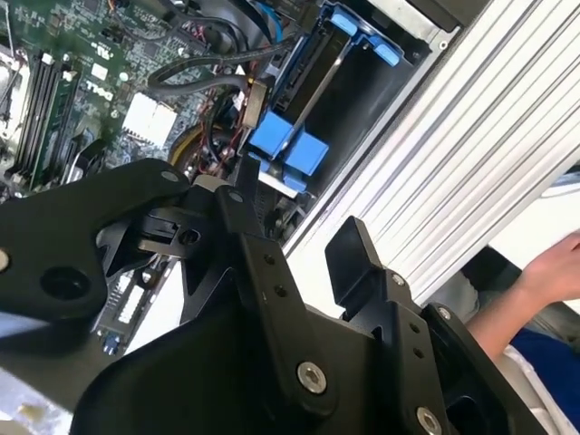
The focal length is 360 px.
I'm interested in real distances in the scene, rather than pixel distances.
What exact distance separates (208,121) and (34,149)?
0.210m

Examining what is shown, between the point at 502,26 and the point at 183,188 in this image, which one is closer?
the point at 183,188

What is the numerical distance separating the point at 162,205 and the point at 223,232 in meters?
0.018

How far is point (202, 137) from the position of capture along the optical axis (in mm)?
323

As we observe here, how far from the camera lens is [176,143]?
324mm

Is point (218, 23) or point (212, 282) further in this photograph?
point (218, 23)

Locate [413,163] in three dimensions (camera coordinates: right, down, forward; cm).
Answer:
(14.7, -6.2, 42.2)

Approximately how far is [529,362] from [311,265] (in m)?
0.508

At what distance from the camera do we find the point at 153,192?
0.097m

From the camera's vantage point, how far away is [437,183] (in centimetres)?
43.5

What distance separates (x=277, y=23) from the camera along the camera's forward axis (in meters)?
0.246

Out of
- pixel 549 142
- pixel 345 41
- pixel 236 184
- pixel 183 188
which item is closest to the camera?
pixel 183 188

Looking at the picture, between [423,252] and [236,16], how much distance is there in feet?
1.202

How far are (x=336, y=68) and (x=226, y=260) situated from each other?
0.585ft

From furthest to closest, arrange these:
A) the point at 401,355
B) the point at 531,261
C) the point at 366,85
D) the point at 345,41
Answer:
the point at 531,261 → the point at 366,85 → the point at 345,41 → the point at 401,355

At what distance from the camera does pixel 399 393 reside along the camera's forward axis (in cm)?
7.2

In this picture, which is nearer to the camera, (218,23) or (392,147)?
(218,23)

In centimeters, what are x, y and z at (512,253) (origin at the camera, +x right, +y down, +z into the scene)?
(39.5, 6.6, 62.8)

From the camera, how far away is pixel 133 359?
0.202ft

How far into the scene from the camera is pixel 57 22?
1.074 feet

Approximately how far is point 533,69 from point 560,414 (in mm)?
589

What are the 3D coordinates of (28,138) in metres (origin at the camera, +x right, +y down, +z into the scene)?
(-0.275, -0.082, 0.375)

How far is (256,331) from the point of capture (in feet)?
0.240
